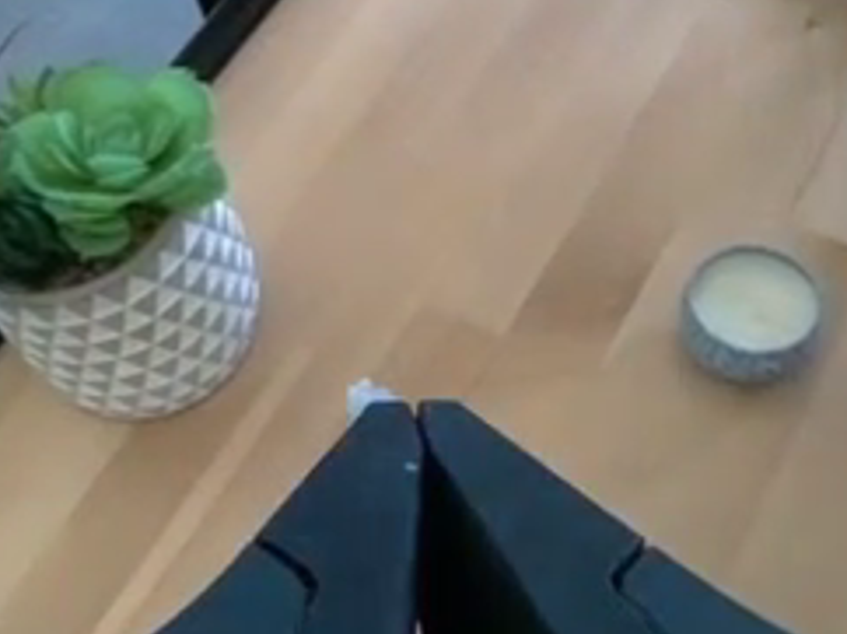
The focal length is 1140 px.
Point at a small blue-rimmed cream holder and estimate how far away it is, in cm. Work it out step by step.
Position in the image: (754, 299)
Edges: (684, 315), (824, 315)
Size in the image = 824 - 684 = 140 px
True size: about 6.3 cm
Distance = focal length * true size / size in the image = 1140 * 6.3 / 140 = 51.3 cm
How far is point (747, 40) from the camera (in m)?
0.643
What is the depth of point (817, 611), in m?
0.475
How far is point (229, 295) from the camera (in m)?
0.552
